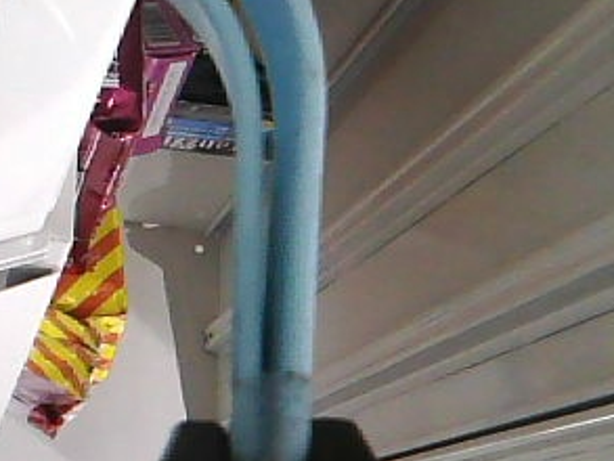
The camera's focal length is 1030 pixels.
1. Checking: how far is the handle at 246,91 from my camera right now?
10.7 cm
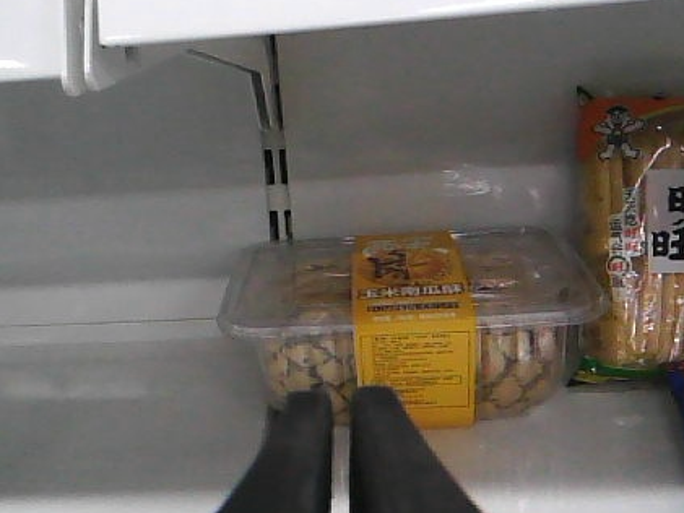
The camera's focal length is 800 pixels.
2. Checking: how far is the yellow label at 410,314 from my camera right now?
47.9 cm
